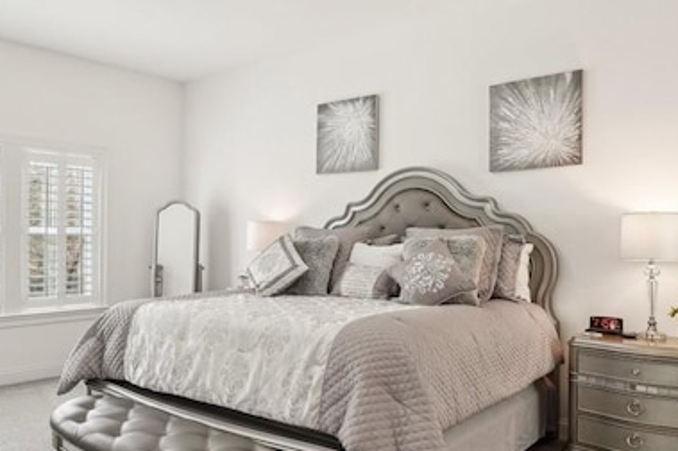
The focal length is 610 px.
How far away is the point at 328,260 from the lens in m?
4.03

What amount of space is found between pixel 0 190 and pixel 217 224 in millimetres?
2036

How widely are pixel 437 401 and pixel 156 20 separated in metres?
3.47

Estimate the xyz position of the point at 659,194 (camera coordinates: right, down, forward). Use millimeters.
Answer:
(1807, -176, 3778)

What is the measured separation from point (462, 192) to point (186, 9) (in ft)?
7.64

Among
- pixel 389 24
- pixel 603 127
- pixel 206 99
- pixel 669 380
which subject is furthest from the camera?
pixel 206 99

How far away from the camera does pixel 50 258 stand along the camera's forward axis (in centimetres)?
517

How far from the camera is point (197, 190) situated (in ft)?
20.4

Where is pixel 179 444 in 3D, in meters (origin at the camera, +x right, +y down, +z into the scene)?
(-0.61, 0.83, 2.26)

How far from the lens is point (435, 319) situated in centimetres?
283

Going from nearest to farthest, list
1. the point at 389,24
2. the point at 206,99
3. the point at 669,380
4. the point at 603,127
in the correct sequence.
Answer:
1. the point at 669,380
2. the point at 603,127
3. the point at 389,24
4. the point at 206,99

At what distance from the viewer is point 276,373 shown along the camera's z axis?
8.36ft

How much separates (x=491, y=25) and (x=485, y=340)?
237 cm

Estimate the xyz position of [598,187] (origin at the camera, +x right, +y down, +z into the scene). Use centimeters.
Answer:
(155, -23, 397)

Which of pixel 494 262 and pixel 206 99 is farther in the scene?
pixel 206 99

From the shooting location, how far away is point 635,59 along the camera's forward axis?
12.7ft

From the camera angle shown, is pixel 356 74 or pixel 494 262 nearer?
pixel 494 262

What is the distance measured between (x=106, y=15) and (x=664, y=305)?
4.09m

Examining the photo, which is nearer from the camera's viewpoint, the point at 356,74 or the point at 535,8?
the point at 535,8

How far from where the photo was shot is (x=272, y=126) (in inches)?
220

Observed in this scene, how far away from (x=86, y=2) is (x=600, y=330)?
386 cm

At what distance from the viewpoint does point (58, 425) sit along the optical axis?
2.50 m

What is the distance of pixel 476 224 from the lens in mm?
4302
